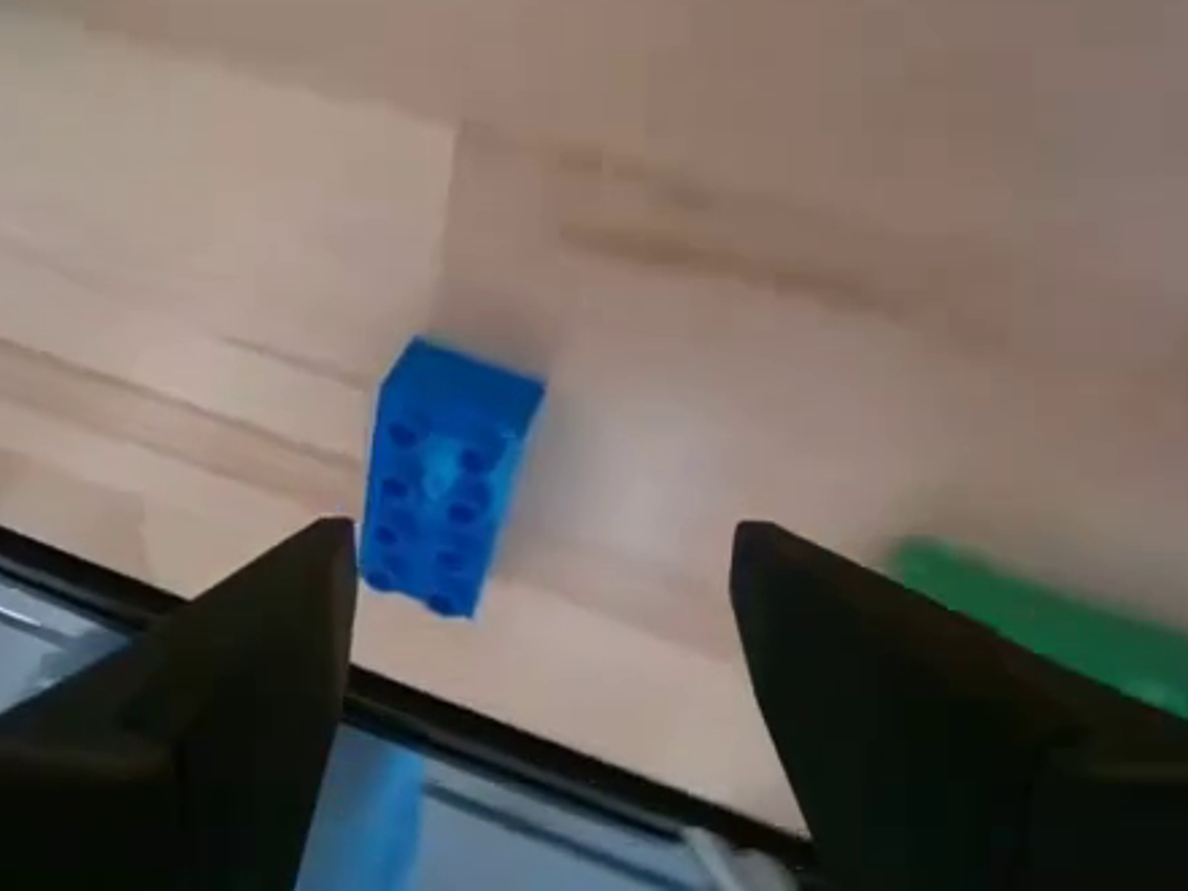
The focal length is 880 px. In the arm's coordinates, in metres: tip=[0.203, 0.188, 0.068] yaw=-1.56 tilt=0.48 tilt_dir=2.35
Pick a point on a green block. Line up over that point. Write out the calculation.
Green block: at (1148, 660)
Going straight down, the gripper lands at: (661, 270)
Gap right in the image ≈ 0.109 m
Gap up in the image ≈ -0.067 m
Image right, in the arm's axes = (cos(yaw), sin(yaw)) = (cos(-1.56), sin(-1.56)) = (0.011, -1.000)
Image up, in the arm's axes = (-sin(yaw), cos(yaw)) = (1.000, 0.011)
Move = gap right * image right + gap up * image up = 0.109 * (0.011, -1.000) + (-0.067) * (1.000, 0.011) = (-0.066, -0.110) m
Target = tip + move = (0.203, 0.188) + (-0.066, -0.110) = (0.137, 0.078) m
Length of the move = sqrt((-0.066)^2 + (-0.110)^2) = 0.128 m
Lined up before moving (within 0.02 m)? 0.128 >= 0.02, so no
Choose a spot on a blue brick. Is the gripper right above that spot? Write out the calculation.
Blue brick: at (457, 406)
Going straight down, the gripper lands at: (661, 270)
Gap right in the image ≈ -0.034 m
Gap up in the image ≈ -0.031 m
Image right, in the arm's axes = (cos(yaw), sin(yaw)) = (cos(-1.56), sin(-1.56)) = (0.011, -1.000)
Image up, in the arm's axes = (-sin(yaw), cos(yaw)) = (1.000, 0.011)
Move = gap right * image right + gap up * image up = -0.034 * (0.011, -1.000) + (-0.031) * (1.000, 0.011) = (-0.031, 0.034) m
Target = tip + move = (0.203, 0.188) + (-0.031, 0.034) = (0.172, 0.222) m
Length of the move = sqrt((-0.031)^2 + 0.034^2) = 0.046 m
Lined up (within 0.02 m)? 0.046 >= 0.02, so no
